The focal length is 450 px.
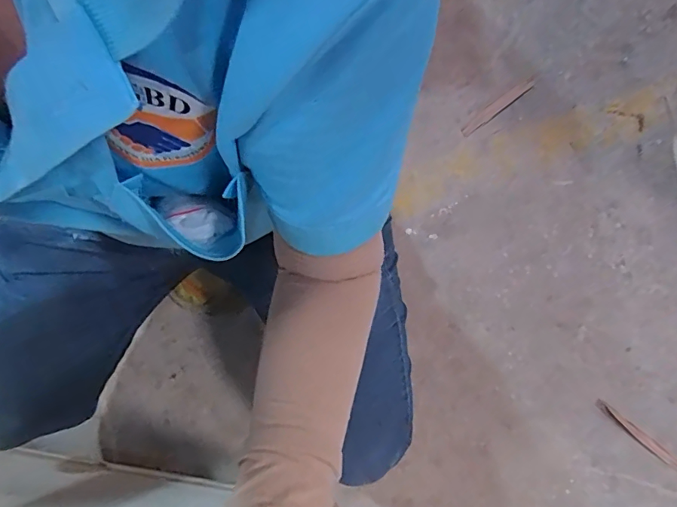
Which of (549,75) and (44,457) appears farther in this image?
(549,75)

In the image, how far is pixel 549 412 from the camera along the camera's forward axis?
745mm

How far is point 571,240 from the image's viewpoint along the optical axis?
83.0cm

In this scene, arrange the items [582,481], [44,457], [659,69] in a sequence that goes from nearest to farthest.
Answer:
[44,457]
[582,481]
[659,69]

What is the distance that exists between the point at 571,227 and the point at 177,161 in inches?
31.50

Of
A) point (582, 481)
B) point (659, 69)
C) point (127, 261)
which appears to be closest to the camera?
point (127, 261)

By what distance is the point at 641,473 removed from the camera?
0.719 m

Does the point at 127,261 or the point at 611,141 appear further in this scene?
the point at 611,141

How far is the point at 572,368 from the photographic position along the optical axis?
75.4cm

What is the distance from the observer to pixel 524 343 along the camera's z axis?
778mm

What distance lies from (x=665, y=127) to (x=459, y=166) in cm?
39.7

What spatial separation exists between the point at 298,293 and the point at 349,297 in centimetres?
3.5

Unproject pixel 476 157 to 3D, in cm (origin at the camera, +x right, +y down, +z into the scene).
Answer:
(26.4, -18.1, 84.8)

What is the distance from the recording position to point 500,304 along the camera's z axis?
804mm

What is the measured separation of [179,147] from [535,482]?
2.581ft

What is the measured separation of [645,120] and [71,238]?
95.5 cm

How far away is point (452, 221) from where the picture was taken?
2.696ft

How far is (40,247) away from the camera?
1.607 ft

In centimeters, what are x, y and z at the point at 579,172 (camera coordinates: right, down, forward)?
(45.9, -15.5, 83.8)

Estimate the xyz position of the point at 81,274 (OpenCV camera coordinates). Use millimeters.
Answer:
(-277, 24, 501)

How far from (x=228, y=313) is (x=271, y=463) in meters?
0.560

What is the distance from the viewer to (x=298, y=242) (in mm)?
267

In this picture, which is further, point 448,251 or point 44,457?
point 448,251
